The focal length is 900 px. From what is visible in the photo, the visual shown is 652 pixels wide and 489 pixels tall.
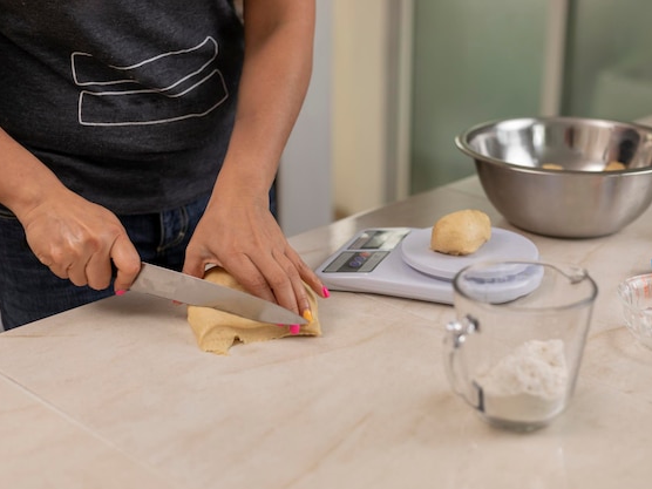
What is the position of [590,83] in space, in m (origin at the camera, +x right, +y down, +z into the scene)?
(0.77, -0.47, 2.62)

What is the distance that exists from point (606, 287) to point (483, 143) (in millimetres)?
345

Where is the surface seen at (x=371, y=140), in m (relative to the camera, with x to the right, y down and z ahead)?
(0.16, -0.38, 3.27)

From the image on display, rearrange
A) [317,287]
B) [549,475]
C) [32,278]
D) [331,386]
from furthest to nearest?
[32,278] > [317,287] > [331,386] > [549,475]

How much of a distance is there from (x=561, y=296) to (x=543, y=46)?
6.70 feet

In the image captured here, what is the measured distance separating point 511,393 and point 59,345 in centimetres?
45

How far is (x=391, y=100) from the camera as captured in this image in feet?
10.5

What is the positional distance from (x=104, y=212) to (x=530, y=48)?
6.81 feet

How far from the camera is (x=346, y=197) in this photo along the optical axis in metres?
3.41

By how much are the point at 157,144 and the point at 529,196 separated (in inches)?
19.0

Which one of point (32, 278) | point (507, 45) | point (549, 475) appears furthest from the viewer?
point (507, 45)

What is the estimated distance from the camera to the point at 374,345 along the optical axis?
0.89 metres

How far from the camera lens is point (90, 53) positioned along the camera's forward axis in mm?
1088

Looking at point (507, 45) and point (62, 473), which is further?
point (507, 45)

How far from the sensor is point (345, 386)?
81 cm

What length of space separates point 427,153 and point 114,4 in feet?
7.31

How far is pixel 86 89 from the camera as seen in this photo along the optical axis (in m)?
1.11

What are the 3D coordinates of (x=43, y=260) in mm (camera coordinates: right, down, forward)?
(-292, 17, 931)

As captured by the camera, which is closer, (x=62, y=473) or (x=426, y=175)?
(x=62, y=473)

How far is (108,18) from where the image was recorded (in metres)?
1.08

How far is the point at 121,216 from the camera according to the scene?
119cm

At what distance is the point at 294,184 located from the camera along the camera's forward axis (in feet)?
8.02

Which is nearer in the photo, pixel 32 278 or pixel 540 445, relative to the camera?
pixel 540 445
